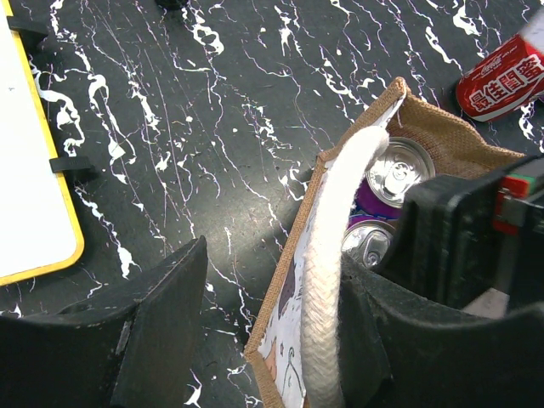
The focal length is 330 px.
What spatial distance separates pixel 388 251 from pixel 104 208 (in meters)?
0.280

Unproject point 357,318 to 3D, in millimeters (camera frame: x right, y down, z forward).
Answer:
(24, 29, 87)

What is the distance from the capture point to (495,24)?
41.4 cm

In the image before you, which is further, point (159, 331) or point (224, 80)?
point (224, 80)

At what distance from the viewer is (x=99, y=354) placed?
2.38 inches

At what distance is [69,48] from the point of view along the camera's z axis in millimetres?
342

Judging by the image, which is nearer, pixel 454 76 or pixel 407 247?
pixel 407 247

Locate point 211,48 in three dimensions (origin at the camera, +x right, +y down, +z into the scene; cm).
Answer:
(-6.0, -17.2, 36.2)

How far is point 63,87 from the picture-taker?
334mm

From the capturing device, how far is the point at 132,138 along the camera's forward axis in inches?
13.15

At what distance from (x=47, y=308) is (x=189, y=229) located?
144 mm

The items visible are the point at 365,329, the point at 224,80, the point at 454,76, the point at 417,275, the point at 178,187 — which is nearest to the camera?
the point at 365,329

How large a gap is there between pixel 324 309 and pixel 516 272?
7.5 centimetres

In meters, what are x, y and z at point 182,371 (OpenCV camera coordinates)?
(-0.027, 0.054, 0.108)

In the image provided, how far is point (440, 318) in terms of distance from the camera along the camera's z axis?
0.069 m

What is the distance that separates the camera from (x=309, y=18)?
38.3cm

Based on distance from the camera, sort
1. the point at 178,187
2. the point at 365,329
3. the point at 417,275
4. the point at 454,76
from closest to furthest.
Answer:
the point at 365,329
the point at 417,275
the point at 178,187
the point at 454,76

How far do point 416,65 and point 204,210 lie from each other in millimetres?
299

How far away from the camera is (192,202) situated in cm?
33.1

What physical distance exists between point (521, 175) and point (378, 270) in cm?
6.0

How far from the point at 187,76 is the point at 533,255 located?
0.336 meters

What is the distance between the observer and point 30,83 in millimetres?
303

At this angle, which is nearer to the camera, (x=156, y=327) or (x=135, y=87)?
(x=156, y=327)
